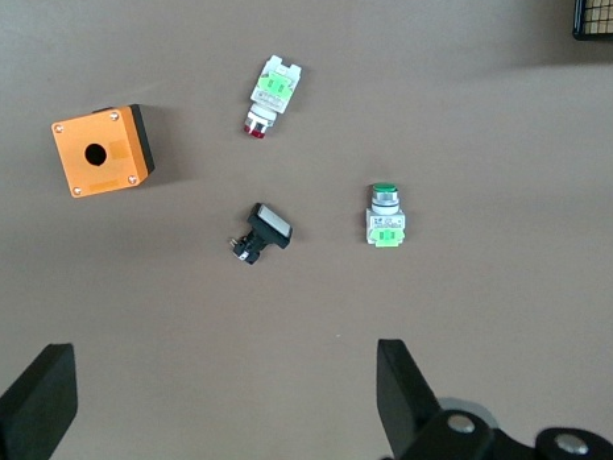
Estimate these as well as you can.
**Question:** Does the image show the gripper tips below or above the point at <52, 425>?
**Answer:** above

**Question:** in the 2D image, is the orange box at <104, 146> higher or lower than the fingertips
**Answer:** higher

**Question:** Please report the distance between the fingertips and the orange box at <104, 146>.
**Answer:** around 0.366 m

